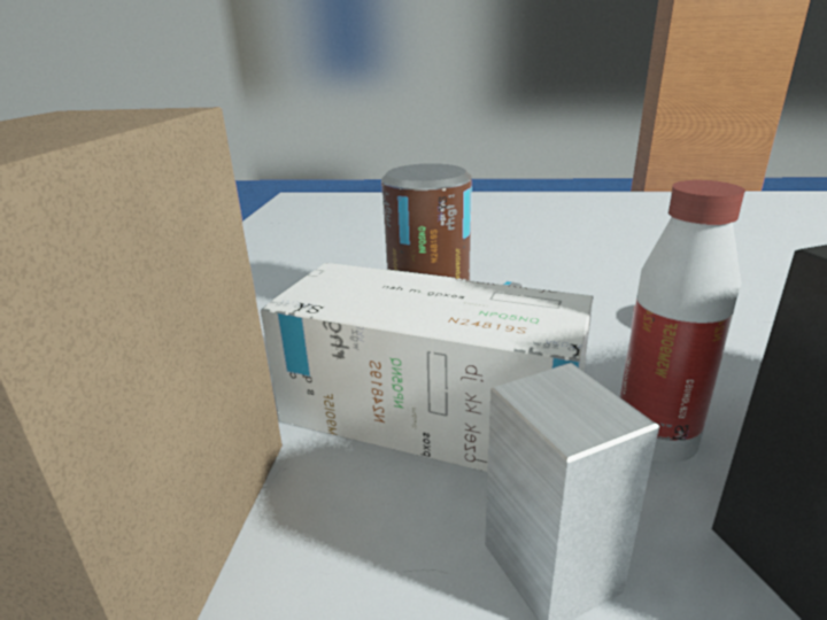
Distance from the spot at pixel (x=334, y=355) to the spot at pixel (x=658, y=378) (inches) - 6.6 inches
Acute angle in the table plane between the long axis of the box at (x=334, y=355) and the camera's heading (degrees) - 68 degrees
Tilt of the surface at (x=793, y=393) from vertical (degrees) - 0 degrees
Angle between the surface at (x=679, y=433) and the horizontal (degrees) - 90 degrees
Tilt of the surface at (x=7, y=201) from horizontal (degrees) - 90 degrees
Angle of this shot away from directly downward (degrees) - 63 degrees
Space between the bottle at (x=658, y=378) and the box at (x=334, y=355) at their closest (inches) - 0.8 inches
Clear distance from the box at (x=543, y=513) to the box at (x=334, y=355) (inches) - 0.7 inches
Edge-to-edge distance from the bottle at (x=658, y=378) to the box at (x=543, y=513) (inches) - 2.7 inches
